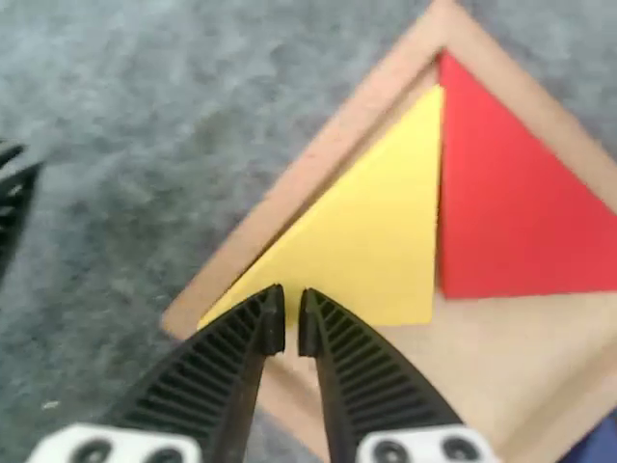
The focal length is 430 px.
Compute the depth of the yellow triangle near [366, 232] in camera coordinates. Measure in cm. 12.8 centimetres
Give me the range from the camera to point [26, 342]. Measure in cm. 14.4 centimetres
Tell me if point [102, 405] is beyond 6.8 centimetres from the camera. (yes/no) yes
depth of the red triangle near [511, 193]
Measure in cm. 12.9 centimetres
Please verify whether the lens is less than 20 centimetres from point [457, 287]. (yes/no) yes
